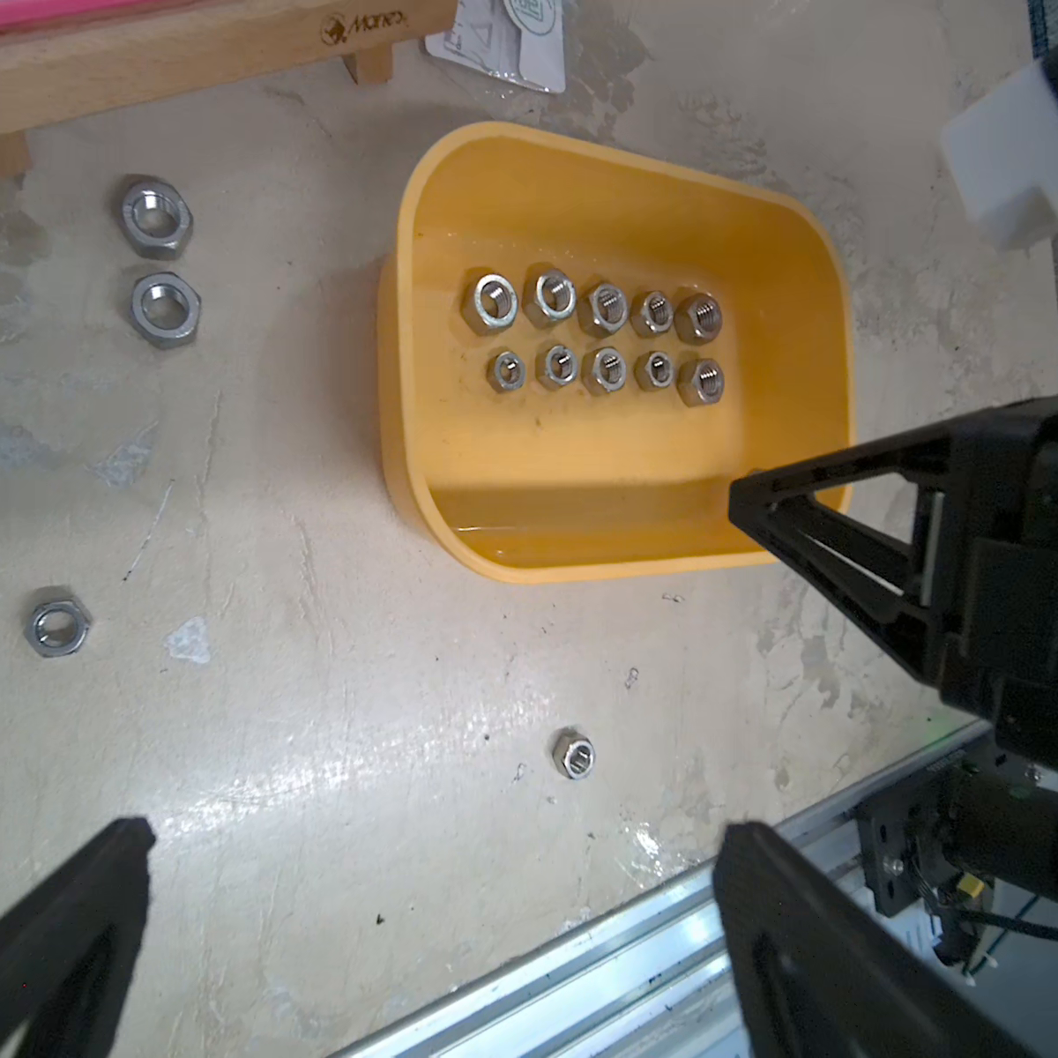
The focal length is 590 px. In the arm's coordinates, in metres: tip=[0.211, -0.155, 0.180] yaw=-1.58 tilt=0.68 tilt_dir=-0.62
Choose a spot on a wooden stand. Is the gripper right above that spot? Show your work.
Wooden stand: at (138, 63)
Spot straight below the gripper: (278, 671)
Offset right in the picture ~ -0.053 m
Offset up in the picture ~ 0.187 m
Picture right, in the arm's axes = (cos(yaw), sin(yaw)) = (cos(-1.58), sin(-1.58)) = (-0.009, -1.000)
Picture up, in the arm's axes = (-sin(yaw), cos(yaw)) = (1.000, -0.009)
Move = offset right * picture right + offset up * picture up = -0.053 * (-0.009, -1.000) + 0.187 * (1.000, -0.009) = (0.187, 0.051) m
Goal = tip + move = (0.211, -0.155) + (0.187, 0.051) = (0.398, -0.104) m
Length of the move = sqrt(0.187**2 + 0.051**2) = 0.194 m
Lined up (within 0.02 m)? 0.194 >= 0.02, so no
